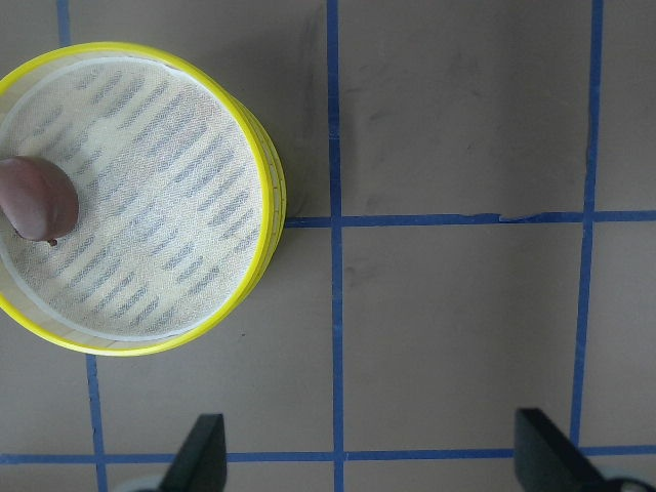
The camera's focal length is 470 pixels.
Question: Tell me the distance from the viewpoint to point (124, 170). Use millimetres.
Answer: 355mm

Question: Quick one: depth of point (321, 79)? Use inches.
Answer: 16.9in

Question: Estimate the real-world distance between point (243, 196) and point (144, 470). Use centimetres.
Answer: 32.4cm

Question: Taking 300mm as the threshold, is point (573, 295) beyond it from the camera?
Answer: yes

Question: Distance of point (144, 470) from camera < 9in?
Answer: no

